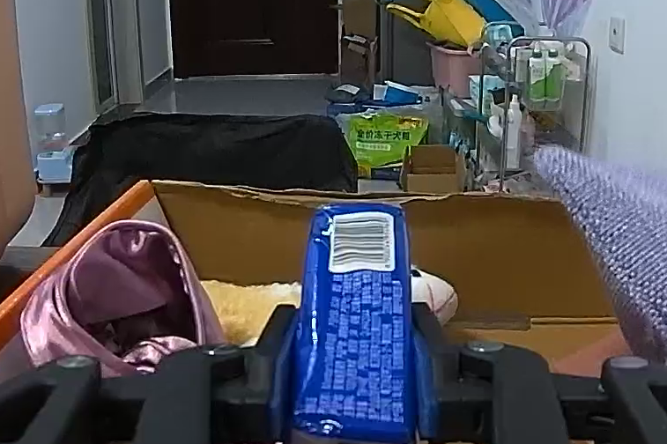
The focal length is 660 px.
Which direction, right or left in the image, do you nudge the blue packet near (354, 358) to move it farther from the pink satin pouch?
right
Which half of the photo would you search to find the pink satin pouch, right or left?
left
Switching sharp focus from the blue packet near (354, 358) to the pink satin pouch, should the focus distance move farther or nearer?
farther
